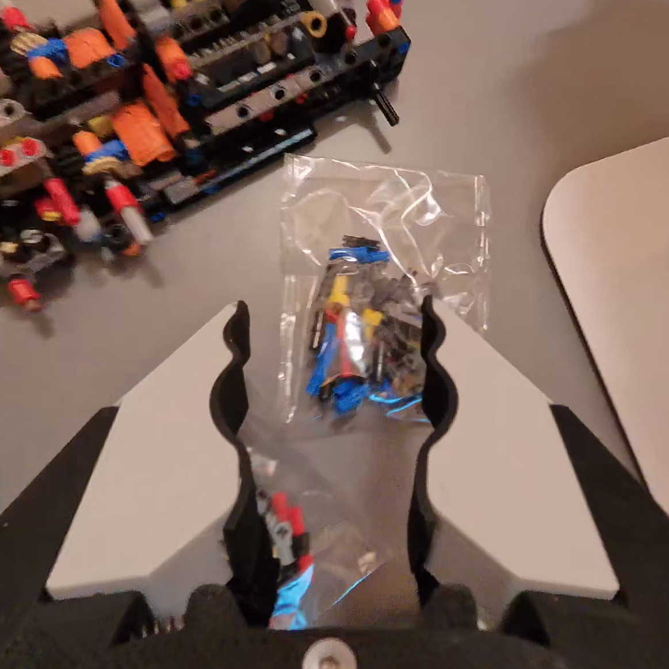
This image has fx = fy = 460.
1. Along the viewing direction, how far away is the spot at pixel (505, 354)?
20.0cm
2. Along the viewing direction, how far away is the spot at pixel (97, 12)?
19.2cm
3. Along the viewing direction, how far away is the spot at pixel (377, 98)?
19.8cm
4. Along the viewing direction, how far away is the spot at pixel (414, 346)?
18.5cm
